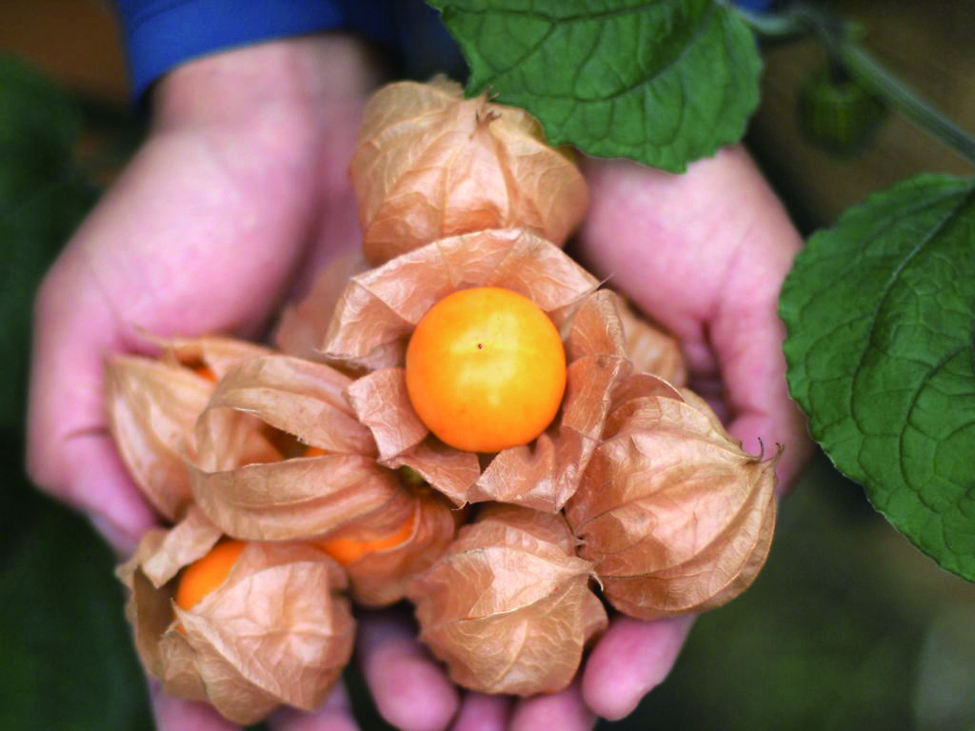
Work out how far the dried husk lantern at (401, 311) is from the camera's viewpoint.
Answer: 18.5 centimetres
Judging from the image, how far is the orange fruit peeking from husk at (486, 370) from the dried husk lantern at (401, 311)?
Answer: 1.7 centimetres
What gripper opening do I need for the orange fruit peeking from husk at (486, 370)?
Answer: 2.0 centimetres
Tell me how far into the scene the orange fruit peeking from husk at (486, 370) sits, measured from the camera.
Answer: 17.4 centimetres
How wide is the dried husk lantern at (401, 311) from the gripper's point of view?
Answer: 3.7 centimetres
